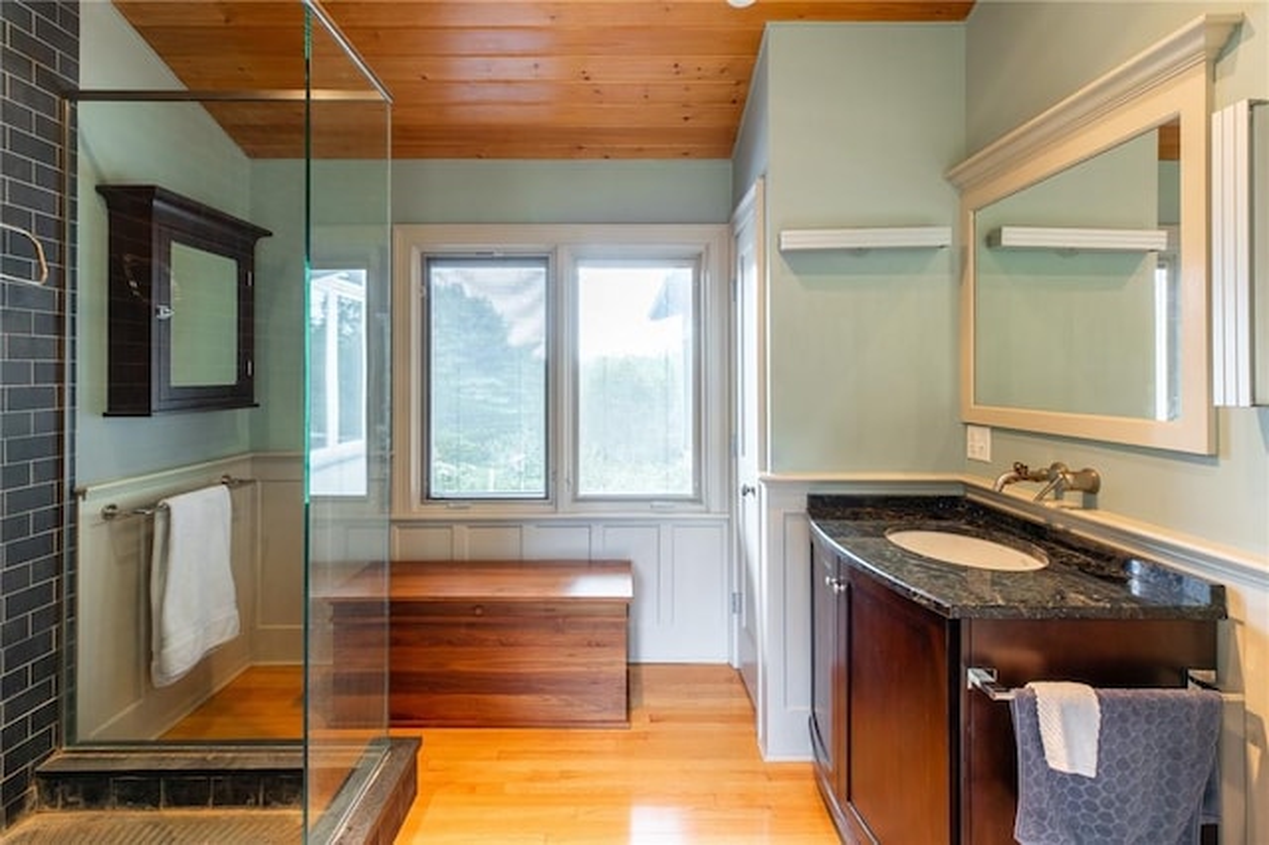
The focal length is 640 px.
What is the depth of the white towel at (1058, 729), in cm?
117.8
